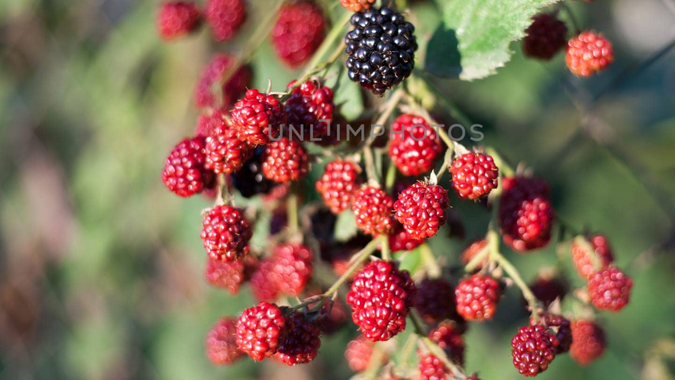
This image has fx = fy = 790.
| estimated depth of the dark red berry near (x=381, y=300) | 16 centimeters |
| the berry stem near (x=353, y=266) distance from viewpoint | 18 centimeters |
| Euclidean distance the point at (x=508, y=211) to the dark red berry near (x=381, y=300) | 5 centimeters |
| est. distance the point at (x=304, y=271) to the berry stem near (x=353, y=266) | 2 centimeters |
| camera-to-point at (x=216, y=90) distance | 21 centimeters |
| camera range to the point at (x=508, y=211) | 19 centimeters |
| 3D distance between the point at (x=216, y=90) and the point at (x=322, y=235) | 5 centimeters |
